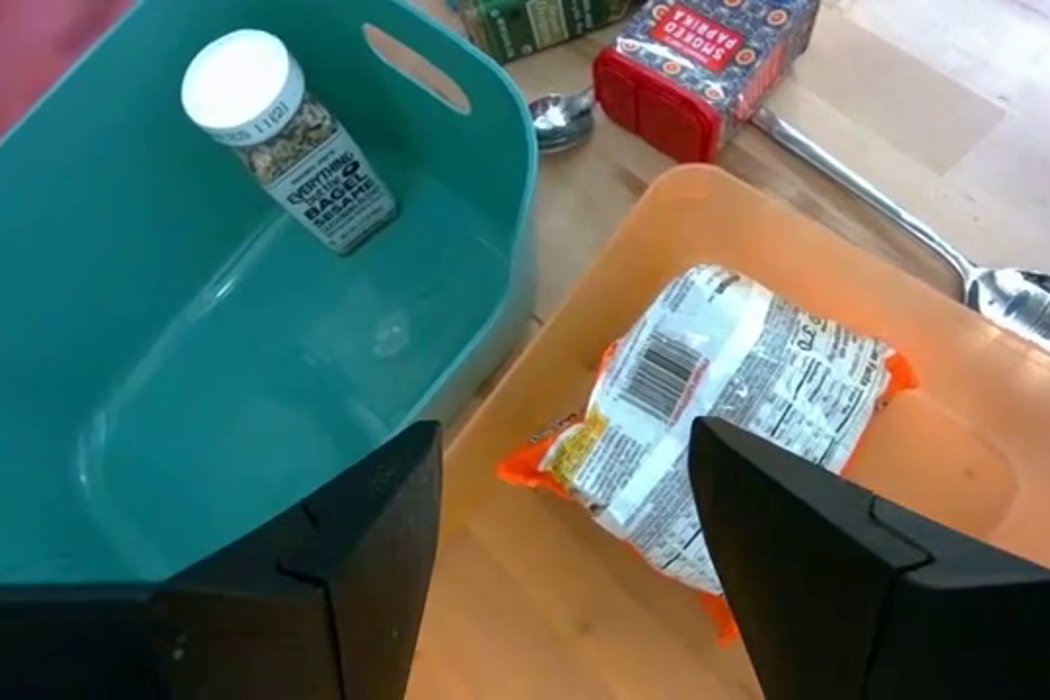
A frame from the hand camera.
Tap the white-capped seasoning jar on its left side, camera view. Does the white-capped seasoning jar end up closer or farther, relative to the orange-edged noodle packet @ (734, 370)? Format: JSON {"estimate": "closer"}
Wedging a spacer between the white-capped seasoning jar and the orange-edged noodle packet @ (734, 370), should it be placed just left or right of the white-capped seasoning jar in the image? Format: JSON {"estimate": "right"}
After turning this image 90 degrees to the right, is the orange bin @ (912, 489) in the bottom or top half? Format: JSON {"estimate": "bottom"}
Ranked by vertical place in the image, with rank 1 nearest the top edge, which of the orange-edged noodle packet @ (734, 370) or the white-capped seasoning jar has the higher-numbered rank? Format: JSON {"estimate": "the orange-edged noodle packet"}
